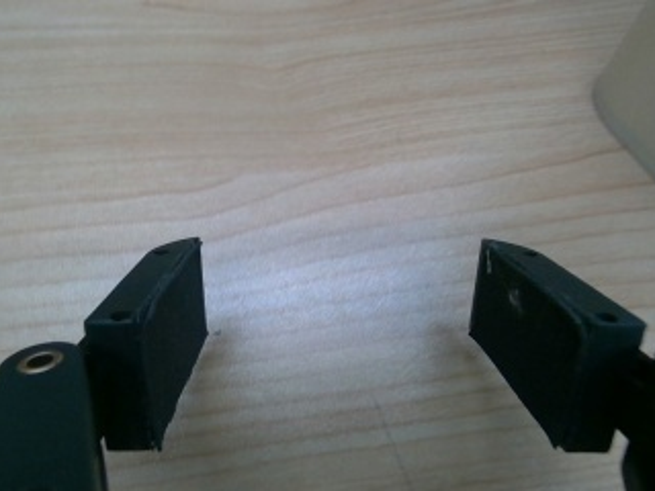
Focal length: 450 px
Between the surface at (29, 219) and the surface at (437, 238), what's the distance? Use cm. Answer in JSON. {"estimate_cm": 11.8}
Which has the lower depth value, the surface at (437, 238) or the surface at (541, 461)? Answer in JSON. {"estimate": "surface at (541, 461)"}
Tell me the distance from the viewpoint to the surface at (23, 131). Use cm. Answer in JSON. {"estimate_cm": 13.8}
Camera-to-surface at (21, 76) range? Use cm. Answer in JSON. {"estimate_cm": 15.0}
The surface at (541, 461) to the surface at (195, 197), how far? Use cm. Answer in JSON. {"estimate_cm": 11.0}
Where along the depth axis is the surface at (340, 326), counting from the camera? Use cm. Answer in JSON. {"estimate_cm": 11.4}
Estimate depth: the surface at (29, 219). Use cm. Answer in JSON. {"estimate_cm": 12.3}
